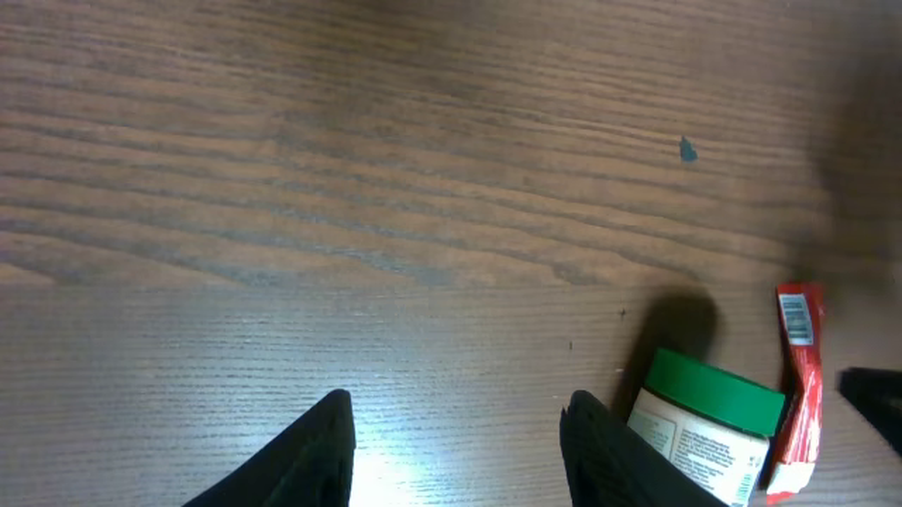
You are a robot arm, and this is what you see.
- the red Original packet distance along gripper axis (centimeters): 19.1
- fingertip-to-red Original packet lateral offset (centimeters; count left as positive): -23.2
